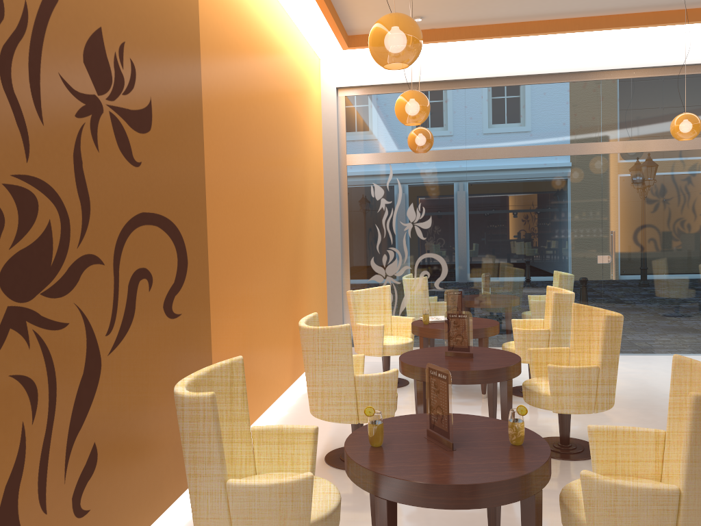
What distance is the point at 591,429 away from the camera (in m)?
2.78

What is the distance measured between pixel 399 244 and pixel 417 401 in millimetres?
3948

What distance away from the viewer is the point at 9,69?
2195mm

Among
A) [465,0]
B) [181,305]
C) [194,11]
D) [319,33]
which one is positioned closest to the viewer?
[181,305]

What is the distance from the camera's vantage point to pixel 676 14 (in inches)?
267

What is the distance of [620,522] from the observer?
2.18 m

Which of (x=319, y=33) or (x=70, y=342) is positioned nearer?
(x=70, y=342)

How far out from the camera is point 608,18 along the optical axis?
6.90 meters

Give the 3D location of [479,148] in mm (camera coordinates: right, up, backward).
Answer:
(1634, 1443, -7685)

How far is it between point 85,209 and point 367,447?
62.9 inches

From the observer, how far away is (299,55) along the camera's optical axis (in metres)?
6.72

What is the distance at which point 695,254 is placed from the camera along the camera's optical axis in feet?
24.2

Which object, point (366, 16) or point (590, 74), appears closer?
point (366, 16)

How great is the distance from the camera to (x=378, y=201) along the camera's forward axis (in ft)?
26.0

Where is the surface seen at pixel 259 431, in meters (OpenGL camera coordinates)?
(-0.43, -0.81, -2.91)

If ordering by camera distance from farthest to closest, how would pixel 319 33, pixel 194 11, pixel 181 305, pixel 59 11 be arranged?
pixel 319 33
pixel 194 11
pixel 181 305
pixel 59 11

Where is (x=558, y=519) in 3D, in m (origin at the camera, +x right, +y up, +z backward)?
(1.14, -1.40, -3.32)

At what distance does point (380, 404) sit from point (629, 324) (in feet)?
15.7

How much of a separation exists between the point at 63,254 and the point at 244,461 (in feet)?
4.09

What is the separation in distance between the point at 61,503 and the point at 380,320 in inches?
180

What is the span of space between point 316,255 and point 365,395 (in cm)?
361

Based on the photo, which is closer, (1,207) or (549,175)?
(1,207)

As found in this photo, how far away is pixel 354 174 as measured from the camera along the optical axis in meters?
7.96
